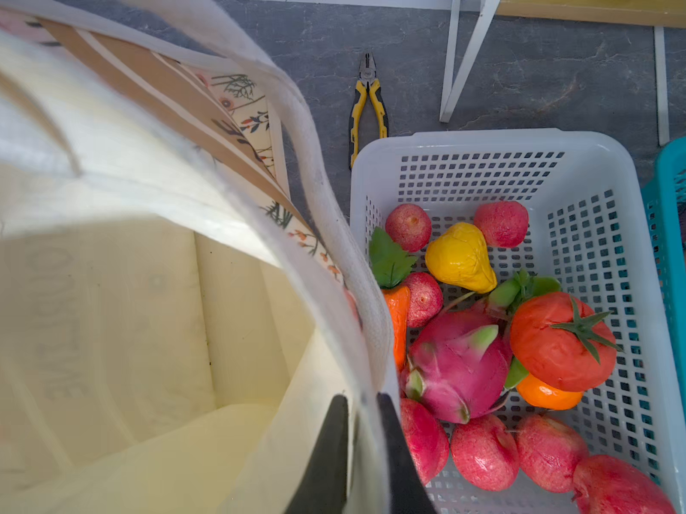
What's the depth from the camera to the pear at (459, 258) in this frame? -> It's about 29.1 centimeters away.
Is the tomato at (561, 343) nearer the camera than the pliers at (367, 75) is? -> Yes.
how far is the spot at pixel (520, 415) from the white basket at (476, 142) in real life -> I get 28.3 centimeters.
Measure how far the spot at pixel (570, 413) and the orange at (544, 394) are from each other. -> I get 7.0 centimeters.
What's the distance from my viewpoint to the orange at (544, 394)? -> Approximately 26.8 centimeters.
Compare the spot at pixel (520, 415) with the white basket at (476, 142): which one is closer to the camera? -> I'd say the white basket at (476, 142).
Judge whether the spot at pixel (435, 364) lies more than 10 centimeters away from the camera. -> Yes.
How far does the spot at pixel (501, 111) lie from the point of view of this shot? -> The depth is 38.5 centimeters.
